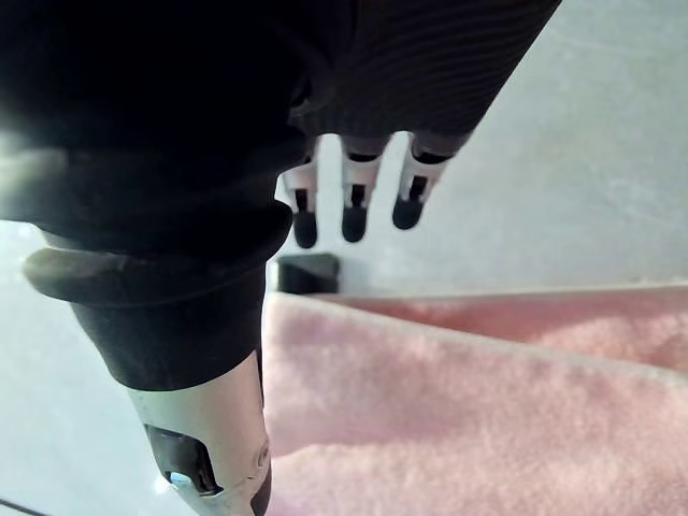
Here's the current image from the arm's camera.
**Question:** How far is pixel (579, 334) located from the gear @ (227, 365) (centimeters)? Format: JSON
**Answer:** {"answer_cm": null}

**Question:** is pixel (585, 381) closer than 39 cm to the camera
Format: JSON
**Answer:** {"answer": true}

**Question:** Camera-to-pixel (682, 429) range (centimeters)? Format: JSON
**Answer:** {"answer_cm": 21.0}

